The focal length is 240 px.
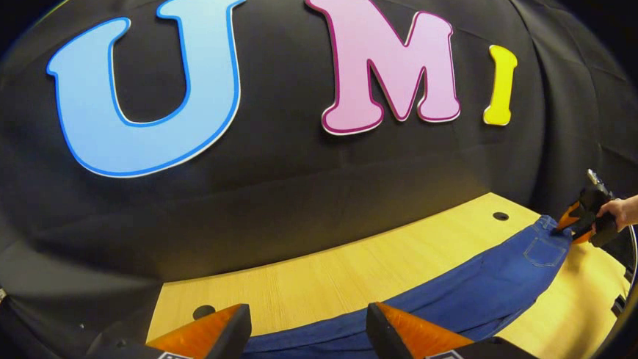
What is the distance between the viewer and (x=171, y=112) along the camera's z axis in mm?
272

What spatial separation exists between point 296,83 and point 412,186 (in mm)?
360

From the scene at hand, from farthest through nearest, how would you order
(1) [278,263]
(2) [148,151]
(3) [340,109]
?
(1) [278,263], (3) [340,109], (2) [148,151]

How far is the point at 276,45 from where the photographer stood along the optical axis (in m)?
0.290

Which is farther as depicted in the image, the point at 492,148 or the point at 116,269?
the point at 492,148

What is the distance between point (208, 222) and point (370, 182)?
1.059 ft

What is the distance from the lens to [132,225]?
321 millimetres

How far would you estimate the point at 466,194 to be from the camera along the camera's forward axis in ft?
2.019

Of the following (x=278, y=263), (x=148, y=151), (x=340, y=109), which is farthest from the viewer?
(x=278, y=263)

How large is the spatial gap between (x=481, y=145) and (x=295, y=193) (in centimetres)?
53.6

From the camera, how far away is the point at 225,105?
30.0cm

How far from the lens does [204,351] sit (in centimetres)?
7.0

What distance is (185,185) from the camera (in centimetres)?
33.3

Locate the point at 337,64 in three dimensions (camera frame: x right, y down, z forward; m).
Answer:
(0.030, -0.208, 0.332)

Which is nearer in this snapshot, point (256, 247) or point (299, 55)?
point (299, 55)

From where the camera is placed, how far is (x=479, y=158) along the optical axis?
561 mm

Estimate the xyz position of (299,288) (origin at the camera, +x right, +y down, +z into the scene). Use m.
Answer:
(-0.038, 0.252, 0.429)

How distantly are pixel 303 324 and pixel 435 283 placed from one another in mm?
269

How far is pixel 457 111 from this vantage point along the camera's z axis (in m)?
0.456

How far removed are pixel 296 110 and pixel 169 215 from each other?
29.5 centimetres

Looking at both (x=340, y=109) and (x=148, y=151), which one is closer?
(x=148, y=151)

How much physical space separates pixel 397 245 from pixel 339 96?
0.402 meters

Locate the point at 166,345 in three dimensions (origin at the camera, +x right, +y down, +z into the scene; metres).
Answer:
(-0.073, 0.087, 0.065)
